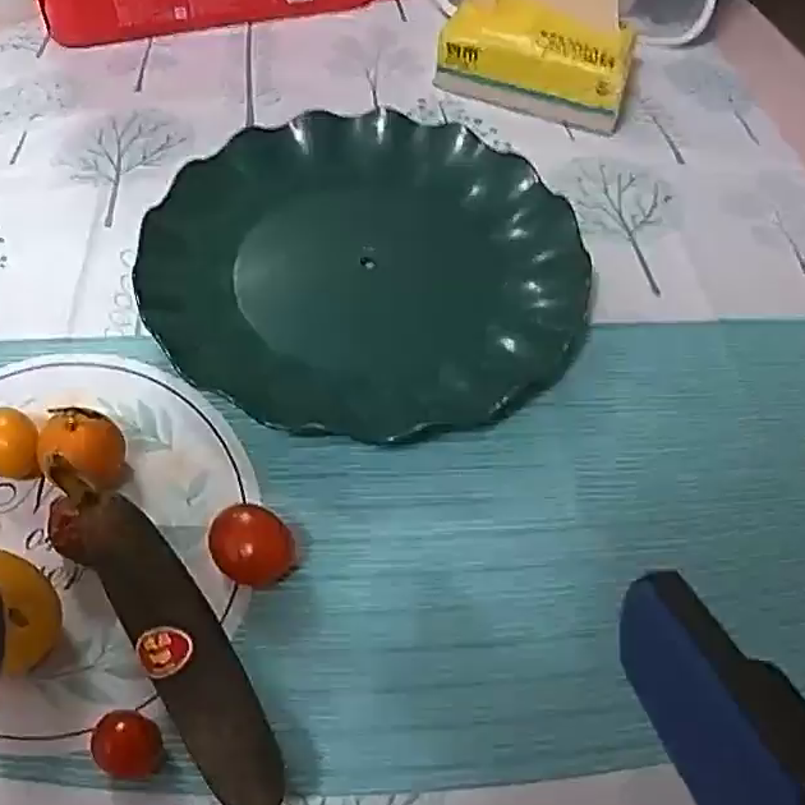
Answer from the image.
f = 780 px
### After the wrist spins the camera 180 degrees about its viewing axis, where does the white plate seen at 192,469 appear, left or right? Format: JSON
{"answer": "right"}

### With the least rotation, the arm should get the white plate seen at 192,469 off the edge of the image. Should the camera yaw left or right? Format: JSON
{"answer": "right"}

